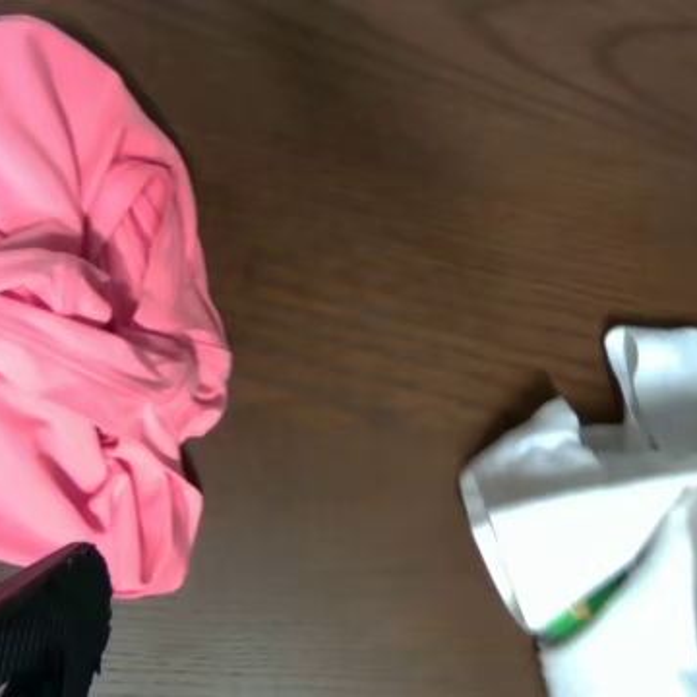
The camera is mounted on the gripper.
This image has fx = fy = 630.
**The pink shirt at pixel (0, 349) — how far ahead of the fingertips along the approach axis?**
5 in

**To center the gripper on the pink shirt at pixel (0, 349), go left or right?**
left

